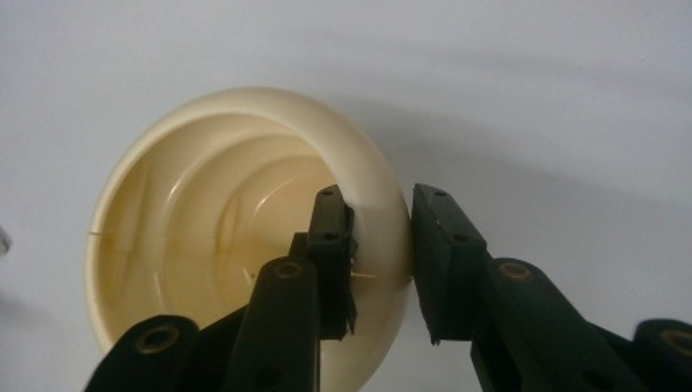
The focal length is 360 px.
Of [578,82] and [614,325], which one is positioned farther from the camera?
[578,82]

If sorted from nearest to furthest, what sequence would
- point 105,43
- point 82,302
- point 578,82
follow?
point 578,82, point 82,302, point 105,43

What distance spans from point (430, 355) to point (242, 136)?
0.491ft

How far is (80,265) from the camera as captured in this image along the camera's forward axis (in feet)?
0.84

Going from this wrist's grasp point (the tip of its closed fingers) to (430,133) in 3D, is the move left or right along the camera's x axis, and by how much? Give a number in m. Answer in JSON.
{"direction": "right", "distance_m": 0.041}

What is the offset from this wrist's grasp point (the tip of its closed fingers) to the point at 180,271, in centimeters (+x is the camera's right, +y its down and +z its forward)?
(-6.4, 1.9, 0.7)

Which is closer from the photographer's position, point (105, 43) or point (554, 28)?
point (554, 28)

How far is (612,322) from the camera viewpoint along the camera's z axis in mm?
167

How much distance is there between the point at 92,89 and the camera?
0.29 m

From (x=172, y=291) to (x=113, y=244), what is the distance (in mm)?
24

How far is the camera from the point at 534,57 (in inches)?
7.91

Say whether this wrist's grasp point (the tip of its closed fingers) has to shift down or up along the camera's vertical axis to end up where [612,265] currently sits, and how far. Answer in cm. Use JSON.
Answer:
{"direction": "down", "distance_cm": 2.8}

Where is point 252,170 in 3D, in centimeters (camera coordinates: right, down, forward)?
(-3.3, -0.9, 12.5)

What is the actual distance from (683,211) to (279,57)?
0.800 feet

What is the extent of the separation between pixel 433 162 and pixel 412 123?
0.090 feet

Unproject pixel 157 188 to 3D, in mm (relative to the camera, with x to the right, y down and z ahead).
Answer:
(-57, -2, 107)

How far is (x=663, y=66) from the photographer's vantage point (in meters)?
0.18

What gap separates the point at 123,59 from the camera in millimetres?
285

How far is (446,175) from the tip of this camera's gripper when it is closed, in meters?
0.10

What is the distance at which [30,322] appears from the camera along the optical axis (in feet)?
0.85

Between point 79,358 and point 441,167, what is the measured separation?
27.3cm

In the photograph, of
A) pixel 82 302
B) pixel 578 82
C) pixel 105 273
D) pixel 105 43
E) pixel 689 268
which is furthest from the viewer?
pixel 105 43

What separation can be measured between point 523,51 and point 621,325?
5.98 inches

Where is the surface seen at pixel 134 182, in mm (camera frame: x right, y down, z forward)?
(-61, -4, 102)

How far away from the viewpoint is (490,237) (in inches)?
7.44

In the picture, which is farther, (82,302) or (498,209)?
(82,302)

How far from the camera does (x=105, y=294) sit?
0.321 feet
